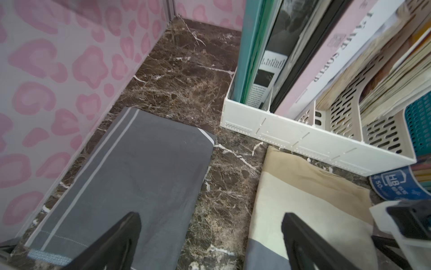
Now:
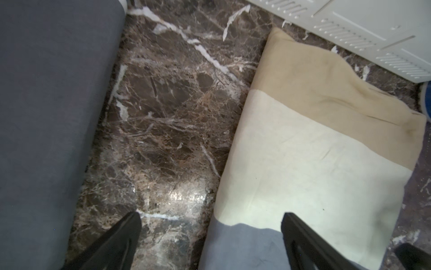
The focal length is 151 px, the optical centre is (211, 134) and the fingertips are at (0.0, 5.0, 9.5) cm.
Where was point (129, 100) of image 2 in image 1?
[211, 181]
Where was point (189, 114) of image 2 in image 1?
[238, 189]
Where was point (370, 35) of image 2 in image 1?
[321, 154]
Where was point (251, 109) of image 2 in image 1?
[262, 180]
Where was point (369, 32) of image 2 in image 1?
[320, 153]
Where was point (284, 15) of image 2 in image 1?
[278, 145]
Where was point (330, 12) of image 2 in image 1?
[298, 146]
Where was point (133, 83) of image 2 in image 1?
[213, 174]
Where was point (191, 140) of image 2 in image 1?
[240, 203]
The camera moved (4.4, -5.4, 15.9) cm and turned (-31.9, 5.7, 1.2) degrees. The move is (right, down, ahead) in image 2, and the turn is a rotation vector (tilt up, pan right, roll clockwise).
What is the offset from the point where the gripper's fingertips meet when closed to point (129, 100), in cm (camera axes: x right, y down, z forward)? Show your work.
Same point in image 1: (211, 181)
Lens distortion: small
Corrected for the turn = (211, 181) rotated by (31.9, -5.7, -1.2) degrees = (196, 95)
Disparity in x = 196 − 129 = 67 px
Pixels from centre = 196 − 211 = -15 px
Depth = (focal length × move right − pixels from centre × move ahead) ÷ disparity = (151 × 4.4 − (-15) × 15.9) ÷ 67 = (664.4 − (-238.5)) ÷ 67 = 902.9 ÷ 67 = 13.5 cm
Right of the camera ≈ -7.3 cm
Down from the camera ≈ -2.8 cm
Offset = (right, down, depth) − fingertips = (-7.3, -2.8, 13.5) − (0.0, 5.0, 9.5) = (-7.3, -7.8, 4.0) cm
Between the fingers? no
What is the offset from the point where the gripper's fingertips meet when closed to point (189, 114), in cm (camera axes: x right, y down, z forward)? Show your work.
Same point in image 1: (238, 189)
Lens distortion: small
Corrected for the turn = (238, 189) rotated by (31.9, -5.7, -1.2) degrees = (222, 102)
Disparity in x = 222 − 189 = 33 px
Pixels from centre = 222 − 211 = 11 px
Depth = (focal length × move right − pixels from centre × move ahead) ÷ disparity = (151 × 4.4 − 11 × 15.9) ÷ 33 = (664.4 − 174.9) ÷ 33 = 489.5 ÷ 33 = 14.8 cm
Right of the camera ≈ -2.1 cm
Down from the camera ≈ -1.8 cm
Offset = (right, down, depth) − fingertips = (-2.1, -1.8, 14.8) − (0.0, 5.0, 9.5) = (-2.1, -6.8, 5.3) cm
Between the fingers? no
